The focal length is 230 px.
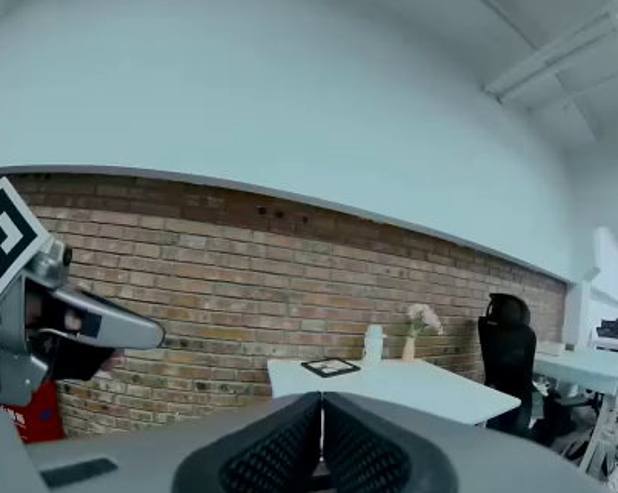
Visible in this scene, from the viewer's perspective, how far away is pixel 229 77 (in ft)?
2.85

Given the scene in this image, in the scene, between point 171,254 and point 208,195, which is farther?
point 208,195

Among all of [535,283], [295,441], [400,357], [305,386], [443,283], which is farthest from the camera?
[535,283]

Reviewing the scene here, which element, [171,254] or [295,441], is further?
[171,254]

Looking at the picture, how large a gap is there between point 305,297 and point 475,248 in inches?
41.61

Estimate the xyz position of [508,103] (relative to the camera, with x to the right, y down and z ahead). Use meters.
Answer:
(1.694, -1.313, 1.488)

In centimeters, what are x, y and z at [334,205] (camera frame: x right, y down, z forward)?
(10.3, -17.3, 95.7)

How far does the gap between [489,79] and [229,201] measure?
211.9 cm

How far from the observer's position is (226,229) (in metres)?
0.94

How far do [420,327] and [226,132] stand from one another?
1.19 m

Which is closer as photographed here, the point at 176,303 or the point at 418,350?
the point at 176,303

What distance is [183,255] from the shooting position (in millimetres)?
880

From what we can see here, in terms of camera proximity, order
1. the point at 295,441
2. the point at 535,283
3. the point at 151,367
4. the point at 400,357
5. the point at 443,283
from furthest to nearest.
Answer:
1. the point at 535,283
2. the point at 443,283
3. the point at 400,357
4. the point at 151,367
5. the point at 295,441

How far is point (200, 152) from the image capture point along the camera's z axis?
2.660 feet

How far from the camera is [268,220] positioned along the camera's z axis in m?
0.99

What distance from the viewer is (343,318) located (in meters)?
1.01

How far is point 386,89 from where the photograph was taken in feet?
3.57

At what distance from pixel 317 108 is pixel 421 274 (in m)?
0.96

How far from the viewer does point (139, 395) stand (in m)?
0.74

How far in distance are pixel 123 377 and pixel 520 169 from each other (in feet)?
8.93

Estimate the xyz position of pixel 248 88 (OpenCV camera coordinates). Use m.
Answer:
(-0.259, -0.664, 0.884)

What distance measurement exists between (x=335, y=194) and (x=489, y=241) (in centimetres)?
99.3

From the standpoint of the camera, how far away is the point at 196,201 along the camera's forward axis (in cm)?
92.0
